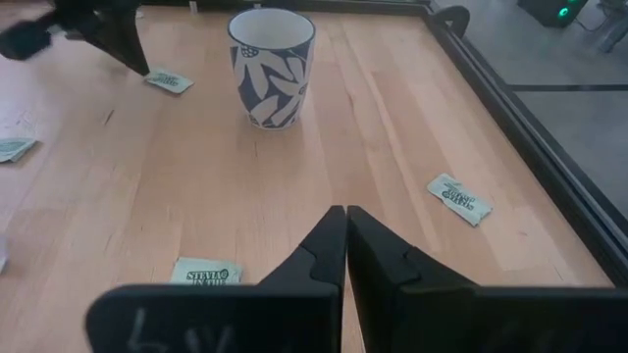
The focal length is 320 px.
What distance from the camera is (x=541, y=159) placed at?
361 millimetres

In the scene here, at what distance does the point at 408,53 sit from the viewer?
1.707ft

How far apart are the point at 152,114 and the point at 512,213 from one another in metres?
0.413

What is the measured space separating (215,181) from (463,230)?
0.249 metres

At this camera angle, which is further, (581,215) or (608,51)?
(608,51)

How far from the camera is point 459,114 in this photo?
16.83 inches

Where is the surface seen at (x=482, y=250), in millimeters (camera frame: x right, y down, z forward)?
(159, 69, 296)

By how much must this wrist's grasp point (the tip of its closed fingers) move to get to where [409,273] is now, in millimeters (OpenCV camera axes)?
(9, 1, -45)

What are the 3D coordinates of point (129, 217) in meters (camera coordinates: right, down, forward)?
(-0.165, 0.036, 0.282)

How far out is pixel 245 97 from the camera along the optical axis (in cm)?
33.8

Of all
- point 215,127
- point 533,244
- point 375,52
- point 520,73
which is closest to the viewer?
point 533,244

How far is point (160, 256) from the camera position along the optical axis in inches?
10.30

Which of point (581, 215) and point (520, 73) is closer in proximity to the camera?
point (581, 215)

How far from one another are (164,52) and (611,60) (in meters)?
3.554

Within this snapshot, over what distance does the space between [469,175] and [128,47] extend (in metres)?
0.406

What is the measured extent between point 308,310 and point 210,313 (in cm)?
1.1

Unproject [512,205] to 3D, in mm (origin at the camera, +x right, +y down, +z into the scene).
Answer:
(212, 31, 334)

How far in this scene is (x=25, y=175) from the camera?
29.9 centimetres

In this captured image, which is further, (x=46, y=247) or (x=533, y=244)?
(x=533, y=244)

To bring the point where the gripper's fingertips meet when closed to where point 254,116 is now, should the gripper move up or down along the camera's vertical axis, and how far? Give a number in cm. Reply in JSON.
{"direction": "up", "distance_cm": 8.6}

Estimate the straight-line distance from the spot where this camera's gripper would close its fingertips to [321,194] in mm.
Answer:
210

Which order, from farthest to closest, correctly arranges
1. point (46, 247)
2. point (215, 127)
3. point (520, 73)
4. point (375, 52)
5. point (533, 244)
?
point (520, 73)
point (375, 52)
point (215, 127)
point (533, 244)
point (46, 247)

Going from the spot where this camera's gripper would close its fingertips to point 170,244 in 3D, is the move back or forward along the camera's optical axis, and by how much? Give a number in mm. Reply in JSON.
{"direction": "forward", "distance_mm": 160}

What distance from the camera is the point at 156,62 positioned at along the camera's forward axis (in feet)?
1.433

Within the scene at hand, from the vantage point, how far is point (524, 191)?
0.348 m

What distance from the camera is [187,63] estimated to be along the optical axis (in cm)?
44.2

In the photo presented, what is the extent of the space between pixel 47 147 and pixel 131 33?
0.148 m
